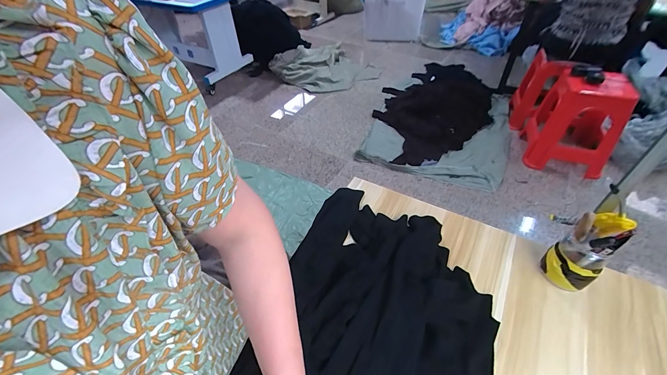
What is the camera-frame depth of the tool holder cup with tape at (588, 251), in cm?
55.8
